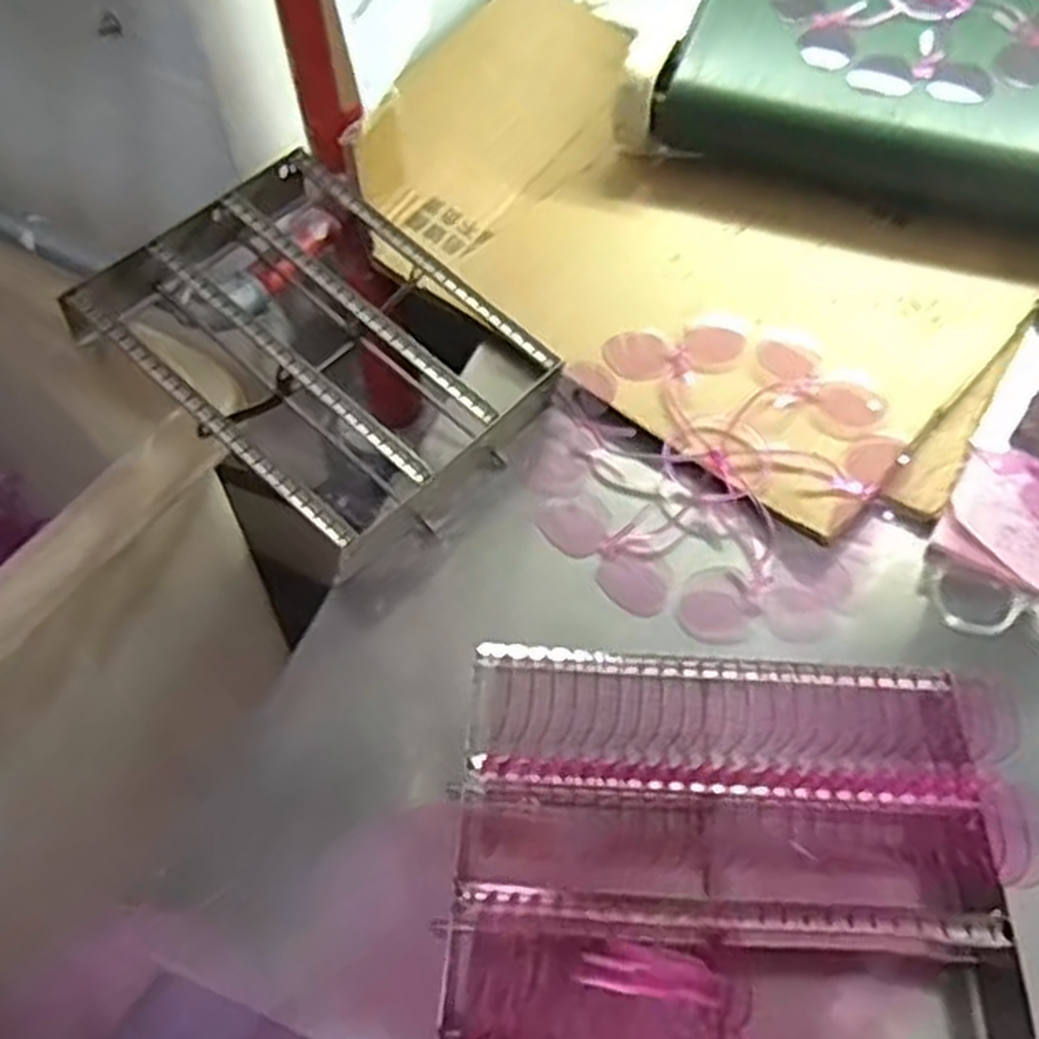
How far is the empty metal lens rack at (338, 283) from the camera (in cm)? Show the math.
Endpoints: (131, 251), (435, 528)
Real size ≈ 33.2 cm
Apparent size = √((435 - 131)² + (528 - 251)²) = 411 px
Focal length ≈ 970 px
Depth = focal length × real size / apparent size = 970 × 33.2 / 411 = 78.4 cm
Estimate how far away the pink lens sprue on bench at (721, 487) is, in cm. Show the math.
Endpoints: (556, 439), (871, 573)
Real size ≈ 27.6 cm
Apparent size = √((871 - 556)² + (573 - 439)²) = 342 px
Depth = focal length × real size / apparent size = 970 × 27.6 / 342 = 78.3 cm
